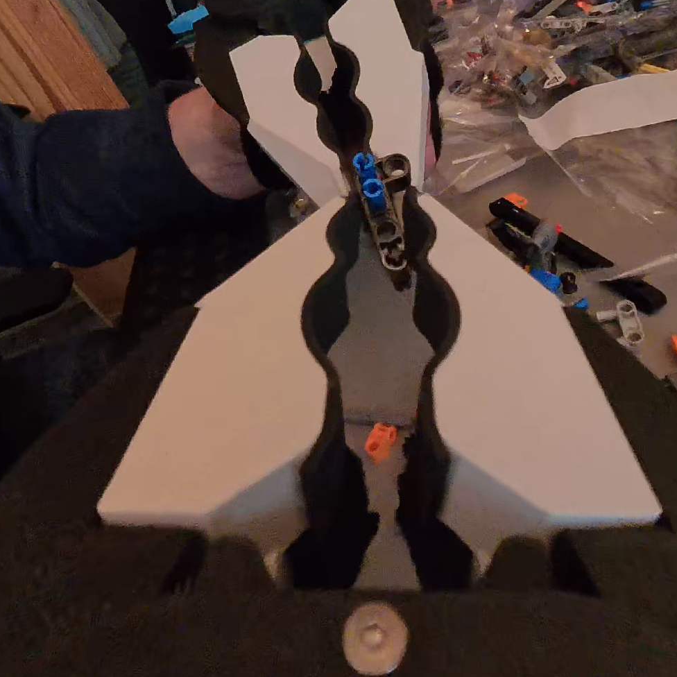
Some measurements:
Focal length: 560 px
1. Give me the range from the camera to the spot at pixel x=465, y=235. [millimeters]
Around 109 millimeters
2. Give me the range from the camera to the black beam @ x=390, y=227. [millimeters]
Around 139 millimeters
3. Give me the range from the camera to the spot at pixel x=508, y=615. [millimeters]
Around 55 millimeters
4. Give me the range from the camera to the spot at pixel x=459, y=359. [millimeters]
Around 84 millimeters
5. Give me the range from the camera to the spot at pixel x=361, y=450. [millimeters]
Around 245 millimeters
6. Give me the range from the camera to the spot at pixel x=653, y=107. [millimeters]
Around 266 millimeters
